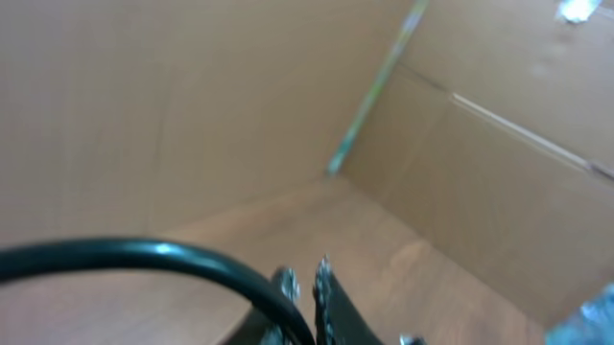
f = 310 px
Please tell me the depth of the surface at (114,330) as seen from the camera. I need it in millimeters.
470
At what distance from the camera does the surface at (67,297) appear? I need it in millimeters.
481
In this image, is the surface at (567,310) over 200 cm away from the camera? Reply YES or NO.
NO
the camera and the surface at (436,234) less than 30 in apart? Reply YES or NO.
NO
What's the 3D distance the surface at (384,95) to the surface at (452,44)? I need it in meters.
0.247
